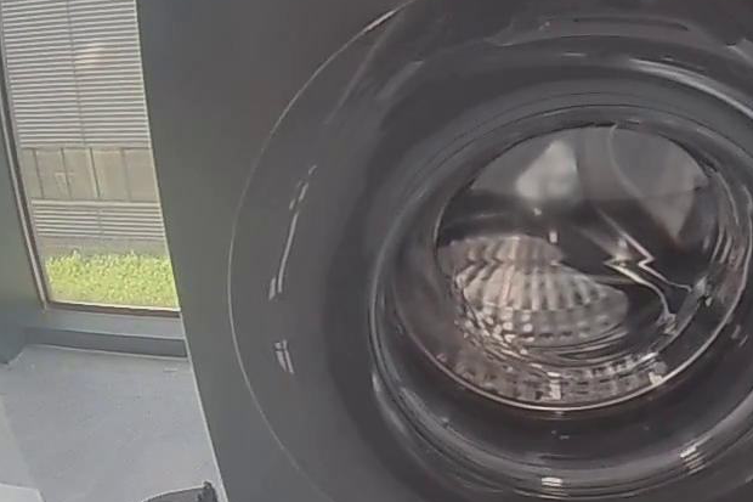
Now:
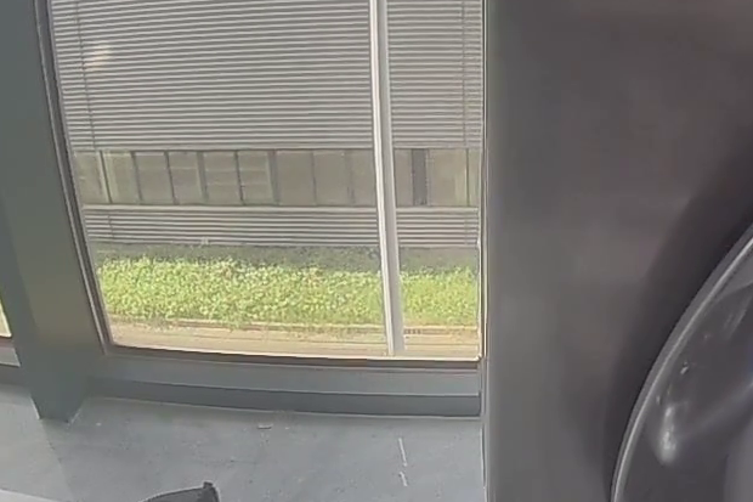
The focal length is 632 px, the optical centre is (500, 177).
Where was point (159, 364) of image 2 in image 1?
[90, 317]
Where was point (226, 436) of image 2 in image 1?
[140, 378]
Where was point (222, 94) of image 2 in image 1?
[137, 82]
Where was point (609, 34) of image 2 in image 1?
[201, 17]
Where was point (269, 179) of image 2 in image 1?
hidden
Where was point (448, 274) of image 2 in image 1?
hidden
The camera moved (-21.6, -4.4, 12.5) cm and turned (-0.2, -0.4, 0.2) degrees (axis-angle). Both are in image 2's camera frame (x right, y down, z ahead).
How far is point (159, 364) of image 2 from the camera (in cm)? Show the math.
Same point in image 1: (90, 317)
Lens distortion: too large to triangulate
Depth ≈ 101.3 cm
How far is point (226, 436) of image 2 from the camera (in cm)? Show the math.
Same point in image 1: (140, 378)
Lens distortion: too large to triangulate
Depth ≈ 91.9 cm
